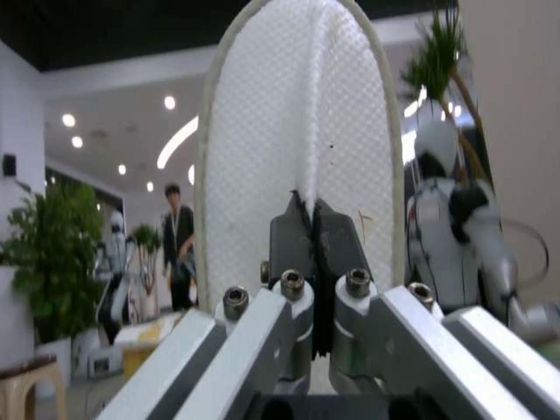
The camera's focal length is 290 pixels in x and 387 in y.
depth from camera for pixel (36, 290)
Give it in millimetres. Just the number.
2838

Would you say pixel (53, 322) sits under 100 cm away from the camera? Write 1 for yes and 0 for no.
0

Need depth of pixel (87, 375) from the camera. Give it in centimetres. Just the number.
318.7

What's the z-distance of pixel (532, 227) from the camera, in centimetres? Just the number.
154.5

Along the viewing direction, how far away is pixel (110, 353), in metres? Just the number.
3.231

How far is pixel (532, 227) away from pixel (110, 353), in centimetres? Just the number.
389.9

